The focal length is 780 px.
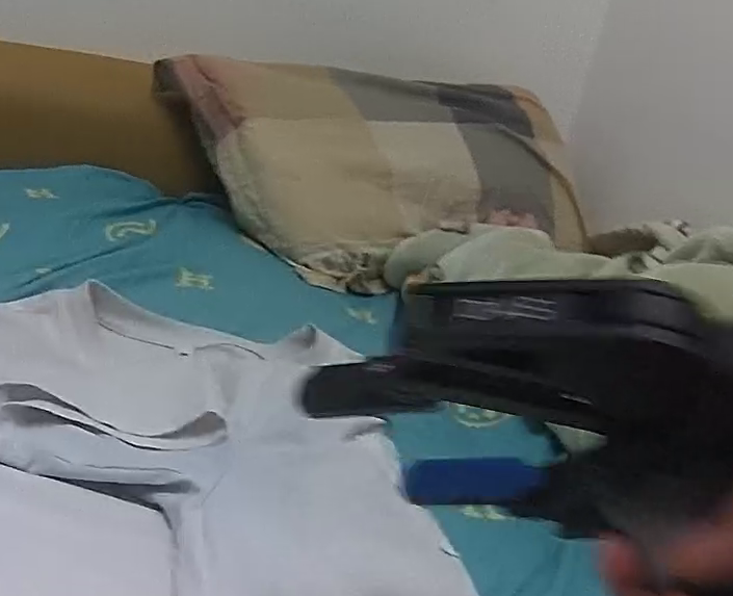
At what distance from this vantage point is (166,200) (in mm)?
1038

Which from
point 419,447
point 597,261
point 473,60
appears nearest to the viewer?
point 419,447

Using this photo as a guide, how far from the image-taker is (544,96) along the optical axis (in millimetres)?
1469

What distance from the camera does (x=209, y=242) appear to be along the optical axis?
36.56 inches

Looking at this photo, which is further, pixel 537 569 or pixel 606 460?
pixel 537 569

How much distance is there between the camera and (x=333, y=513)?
420 millimetres

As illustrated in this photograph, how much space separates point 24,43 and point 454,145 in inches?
26.74

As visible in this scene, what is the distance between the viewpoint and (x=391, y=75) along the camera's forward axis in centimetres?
134.4

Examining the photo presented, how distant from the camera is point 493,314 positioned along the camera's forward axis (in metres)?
0.215

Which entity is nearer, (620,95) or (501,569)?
(501,569)

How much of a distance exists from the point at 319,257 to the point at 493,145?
16.68 inches

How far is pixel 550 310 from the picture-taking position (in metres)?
0.210

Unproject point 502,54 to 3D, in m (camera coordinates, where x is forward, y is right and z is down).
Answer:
(1.407, 0.271, -0.464)

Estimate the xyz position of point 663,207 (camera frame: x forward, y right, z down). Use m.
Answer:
(1.277, 0.521, -0.173)

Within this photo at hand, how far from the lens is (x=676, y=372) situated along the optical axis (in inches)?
7.77

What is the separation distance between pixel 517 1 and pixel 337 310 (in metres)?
0.845

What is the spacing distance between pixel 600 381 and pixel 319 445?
291 millimetres

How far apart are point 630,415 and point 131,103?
1.008 metres

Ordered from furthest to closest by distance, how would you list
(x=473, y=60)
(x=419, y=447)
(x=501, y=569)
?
(x=473, y=60) > (x=419, y=447) > (x=501, y=569)

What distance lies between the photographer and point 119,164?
107.4 cm

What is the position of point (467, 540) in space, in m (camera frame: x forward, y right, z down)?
(0.492, 0.070, 0.156)

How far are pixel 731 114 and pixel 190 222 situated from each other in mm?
881

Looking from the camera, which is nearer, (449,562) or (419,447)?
(449,562)
